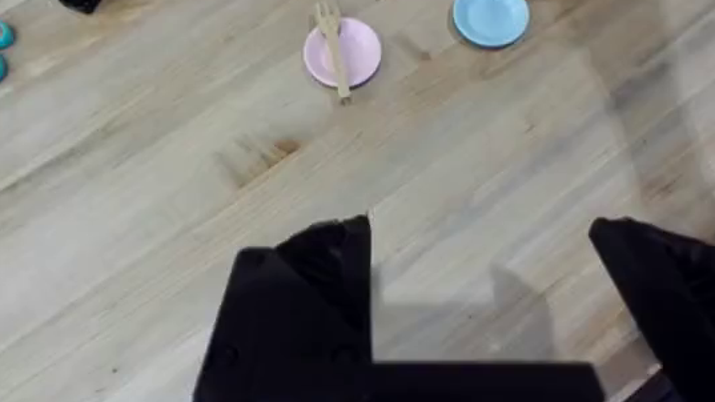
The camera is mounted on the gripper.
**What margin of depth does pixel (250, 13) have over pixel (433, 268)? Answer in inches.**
The difference in camera distance, pixel (250, 13) minus pixel (433, 268), is 2.9 in.

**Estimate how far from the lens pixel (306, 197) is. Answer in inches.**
The range from the camera to pixel (306, 197) is 18.4 in.

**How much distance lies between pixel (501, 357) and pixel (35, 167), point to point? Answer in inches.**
The estimated distance from pixel (35, 167) to pixel (501, 357) is 18.8 in.

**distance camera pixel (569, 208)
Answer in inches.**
As far as I can tell, pixel (569, 208) is 18.0 in from the camera.

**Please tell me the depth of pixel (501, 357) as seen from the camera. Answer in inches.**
The scene depth at pixel (501, 357) is 16.8 in.

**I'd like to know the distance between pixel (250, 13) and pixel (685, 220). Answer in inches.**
Pixel (250, 13) and pixel (685, 220) sit about 19.0 in from each other.

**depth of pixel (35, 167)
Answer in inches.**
The scene depth at pixel (35, 167) is 19.0 in.

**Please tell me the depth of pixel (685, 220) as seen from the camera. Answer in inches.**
From the lens, pixel (685, 220) is about 17.7 in away.

